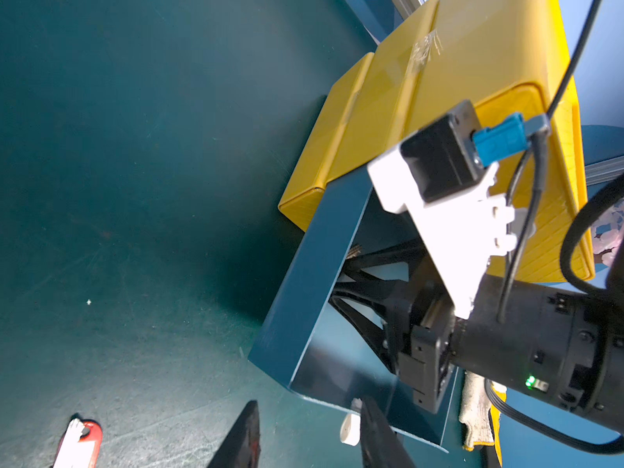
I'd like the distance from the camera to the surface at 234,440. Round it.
Its depth is about 7 cm.
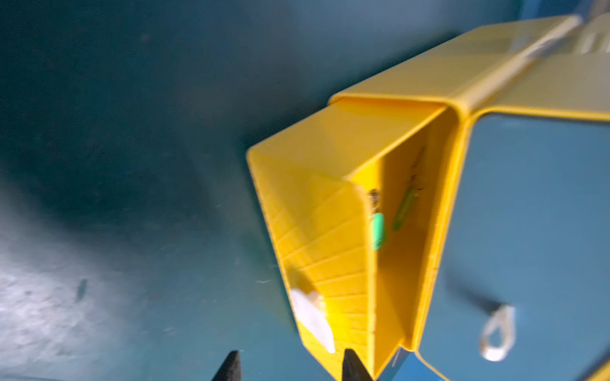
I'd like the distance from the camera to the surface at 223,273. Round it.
Its depth is about 14 cm.
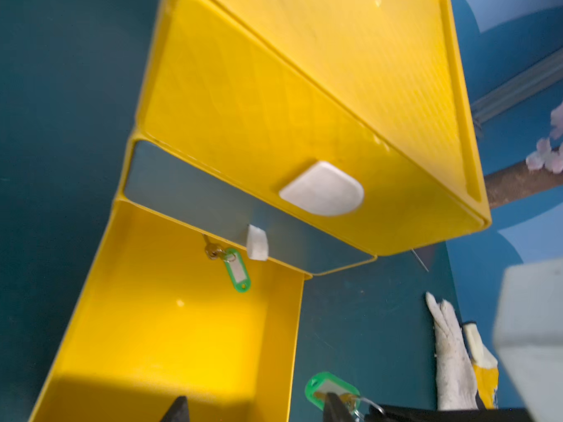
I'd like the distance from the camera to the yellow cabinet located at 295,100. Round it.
Its depth is about 11 cm.
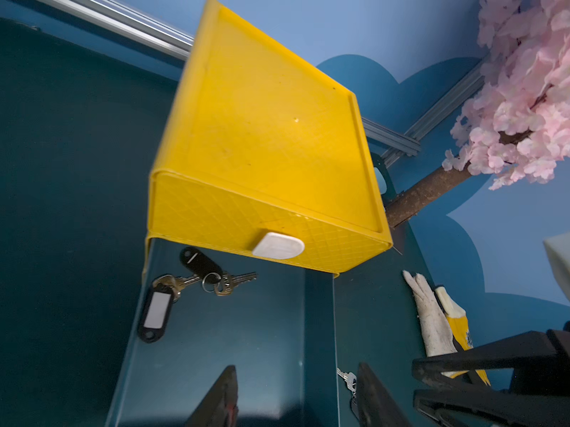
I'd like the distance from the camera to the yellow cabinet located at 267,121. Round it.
Its depth is about 19 cm.
